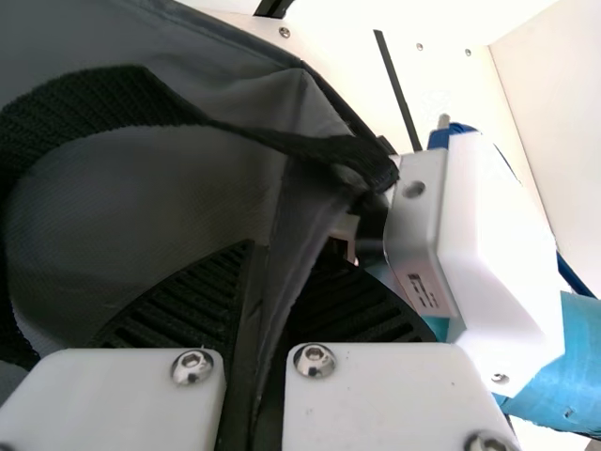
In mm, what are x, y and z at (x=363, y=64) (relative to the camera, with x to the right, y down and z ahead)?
(87, -213, 500)

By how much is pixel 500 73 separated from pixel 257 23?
0.502 metres

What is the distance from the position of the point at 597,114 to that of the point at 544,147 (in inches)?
3.41

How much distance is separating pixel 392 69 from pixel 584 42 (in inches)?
13.00

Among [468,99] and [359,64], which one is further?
[468,99]

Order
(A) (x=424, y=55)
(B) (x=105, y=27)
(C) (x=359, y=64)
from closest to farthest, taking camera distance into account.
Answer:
(B) (x=105, y=27) < (C) (x=359, y=64) < (A) (x=424, y=55)

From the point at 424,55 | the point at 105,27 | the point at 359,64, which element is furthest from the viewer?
the point at 424,55

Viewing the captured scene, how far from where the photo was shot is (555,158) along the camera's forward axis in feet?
2.073

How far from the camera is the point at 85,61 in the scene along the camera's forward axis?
0.295 m

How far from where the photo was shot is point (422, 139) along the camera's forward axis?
0.531 m

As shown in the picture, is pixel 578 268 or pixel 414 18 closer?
pixel 414 18

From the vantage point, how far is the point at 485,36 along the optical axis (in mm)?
660

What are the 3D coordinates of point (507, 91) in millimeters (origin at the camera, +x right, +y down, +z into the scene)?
(387, -239, 678)

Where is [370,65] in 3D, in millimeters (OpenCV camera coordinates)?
(97, -214, 507)

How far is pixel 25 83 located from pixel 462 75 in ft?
2.028

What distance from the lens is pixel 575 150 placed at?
60.7 centimetres

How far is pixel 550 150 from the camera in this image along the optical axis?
635mm

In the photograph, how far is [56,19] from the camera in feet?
0.960

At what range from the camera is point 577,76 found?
0.592 m

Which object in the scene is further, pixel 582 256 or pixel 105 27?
pixel 582 256

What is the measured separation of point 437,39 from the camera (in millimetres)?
610

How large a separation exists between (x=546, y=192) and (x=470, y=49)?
0.958 ft

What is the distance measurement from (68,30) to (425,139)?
44.5 centimetres
